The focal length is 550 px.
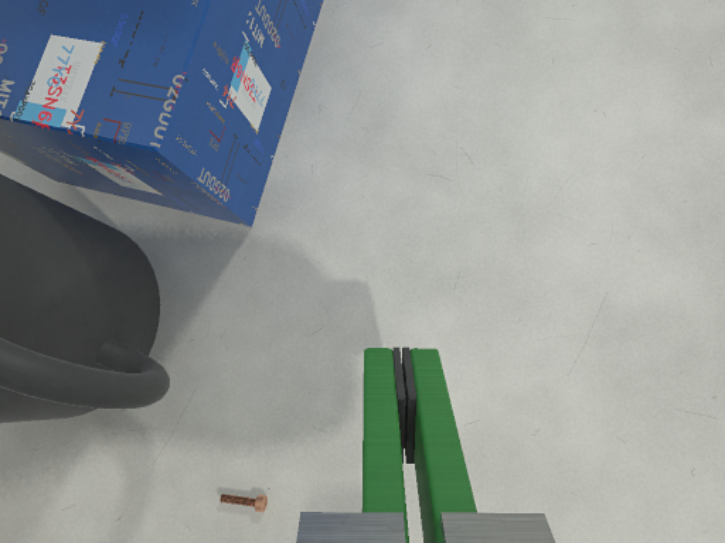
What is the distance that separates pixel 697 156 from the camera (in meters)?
0.199

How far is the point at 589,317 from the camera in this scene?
0.635 feet

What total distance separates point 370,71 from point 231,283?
0.104 meters

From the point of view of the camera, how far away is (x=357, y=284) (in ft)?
0.689

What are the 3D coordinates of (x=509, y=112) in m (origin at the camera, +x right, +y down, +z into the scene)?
(0.057, -0.062, 0.214)

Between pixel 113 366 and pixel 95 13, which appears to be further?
pixel 113 366

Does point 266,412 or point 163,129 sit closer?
point 163,129

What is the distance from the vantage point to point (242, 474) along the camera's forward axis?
202 mm

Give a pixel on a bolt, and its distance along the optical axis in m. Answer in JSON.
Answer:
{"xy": [245, 501], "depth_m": 0.196}

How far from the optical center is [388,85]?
0.225 meters

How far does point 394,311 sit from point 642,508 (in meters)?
0.104

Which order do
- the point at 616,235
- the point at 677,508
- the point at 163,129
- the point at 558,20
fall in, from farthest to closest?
1. the point at 558,20
2. the point at 616,235
3. the point at 677,508
4. the point at 163,129

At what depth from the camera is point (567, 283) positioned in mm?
197

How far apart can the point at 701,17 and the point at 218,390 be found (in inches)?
9.18

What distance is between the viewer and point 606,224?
199mm

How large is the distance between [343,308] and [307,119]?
8.1 centimetres

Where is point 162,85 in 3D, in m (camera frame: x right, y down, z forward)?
(-0.056, -0.052, 0.155)

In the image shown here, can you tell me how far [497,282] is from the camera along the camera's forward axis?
0.201 meters
